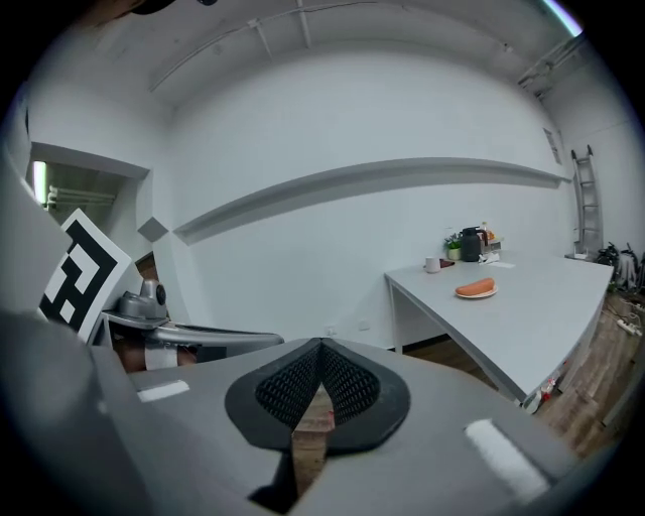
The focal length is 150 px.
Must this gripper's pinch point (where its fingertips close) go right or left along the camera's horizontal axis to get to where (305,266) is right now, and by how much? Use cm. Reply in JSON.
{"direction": "left", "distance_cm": 12.1}

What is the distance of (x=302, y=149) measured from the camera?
85.9cm

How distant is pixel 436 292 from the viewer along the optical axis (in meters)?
0.546

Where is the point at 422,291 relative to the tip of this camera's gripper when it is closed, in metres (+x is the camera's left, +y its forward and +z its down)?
(-0.444, 0.489, 0.088)

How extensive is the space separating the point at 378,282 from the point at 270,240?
850 mm

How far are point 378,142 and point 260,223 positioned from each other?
995 mm

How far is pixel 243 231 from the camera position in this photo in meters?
1.106

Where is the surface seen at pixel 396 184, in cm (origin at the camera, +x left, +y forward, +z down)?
(-52.2, 96.5, -53.6)

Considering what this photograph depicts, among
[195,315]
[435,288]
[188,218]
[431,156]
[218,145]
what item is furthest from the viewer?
[195,315]

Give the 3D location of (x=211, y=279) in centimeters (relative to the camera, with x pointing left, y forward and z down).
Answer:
(101.9, 119.5, 17.9)

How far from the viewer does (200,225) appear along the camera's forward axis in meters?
1.141

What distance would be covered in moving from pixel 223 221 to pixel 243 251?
320mm

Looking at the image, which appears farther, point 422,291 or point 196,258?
point 196,258

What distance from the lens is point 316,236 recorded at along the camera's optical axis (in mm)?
1064

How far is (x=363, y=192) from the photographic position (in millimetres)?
999

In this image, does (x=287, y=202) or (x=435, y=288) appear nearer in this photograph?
(x=435, y=288)

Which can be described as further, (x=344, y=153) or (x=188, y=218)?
(x=188, y=218)

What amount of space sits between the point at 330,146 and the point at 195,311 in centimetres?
174.7

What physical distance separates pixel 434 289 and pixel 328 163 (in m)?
0.909

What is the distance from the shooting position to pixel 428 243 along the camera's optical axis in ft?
3.220

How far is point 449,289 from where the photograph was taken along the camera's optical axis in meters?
0.533

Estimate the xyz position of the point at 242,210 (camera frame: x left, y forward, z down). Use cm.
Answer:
(63.8, 108.6, -39.2)

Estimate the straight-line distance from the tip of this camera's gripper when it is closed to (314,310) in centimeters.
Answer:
108.2

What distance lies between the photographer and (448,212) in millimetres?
932

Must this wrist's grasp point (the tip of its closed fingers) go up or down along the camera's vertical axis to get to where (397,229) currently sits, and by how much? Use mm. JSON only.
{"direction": "up", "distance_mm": 269}

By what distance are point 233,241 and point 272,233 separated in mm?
359

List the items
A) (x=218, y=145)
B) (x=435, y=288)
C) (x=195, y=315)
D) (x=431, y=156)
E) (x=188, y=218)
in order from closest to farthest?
(x=435, y=288)
(x=431, y=156)
(x=218, y=145)
(x=188, y=218)
(x=195, y=315)
